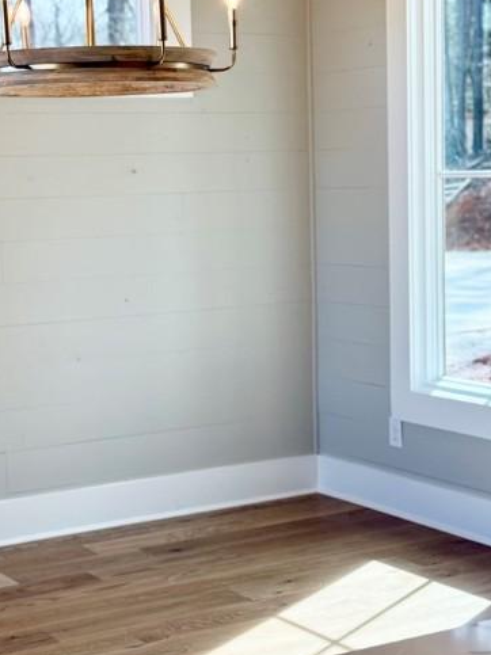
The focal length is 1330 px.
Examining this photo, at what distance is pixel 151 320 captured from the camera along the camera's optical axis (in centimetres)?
516

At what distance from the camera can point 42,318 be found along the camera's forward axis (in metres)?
4.91

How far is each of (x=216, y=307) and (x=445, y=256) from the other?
0.96 meters

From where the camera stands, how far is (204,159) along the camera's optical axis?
5.22 meters

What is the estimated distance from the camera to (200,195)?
206 inches

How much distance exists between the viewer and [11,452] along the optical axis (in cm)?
489

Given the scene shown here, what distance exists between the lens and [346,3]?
5186mm

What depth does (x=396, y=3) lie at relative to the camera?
4.91 meters

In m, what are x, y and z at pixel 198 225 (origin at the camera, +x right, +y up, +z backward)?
(-0.18, 0.40, -5.24)

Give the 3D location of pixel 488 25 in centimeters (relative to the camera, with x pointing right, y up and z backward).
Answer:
(84, 105, -460)

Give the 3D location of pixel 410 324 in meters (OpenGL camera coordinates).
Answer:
(0.62, 0.01, -4.99)

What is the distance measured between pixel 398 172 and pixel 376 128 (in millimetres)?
228

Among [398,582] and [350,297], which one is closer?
[398,582]

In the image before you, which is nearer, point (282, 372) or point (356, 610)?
point (356, 610)

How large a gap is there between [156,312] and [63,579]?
117cm

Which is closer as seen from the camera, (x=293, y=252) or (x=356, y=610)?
(x=356, y=610)

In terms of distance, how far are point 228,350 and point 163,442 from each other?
46cm

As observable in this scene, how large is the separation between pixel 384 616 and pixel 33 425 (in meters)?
1.59

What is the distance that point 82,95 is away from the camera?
2.71 m

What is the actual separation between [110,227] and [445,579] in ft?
5.89

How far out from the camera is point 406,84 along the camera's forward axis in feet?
16.1
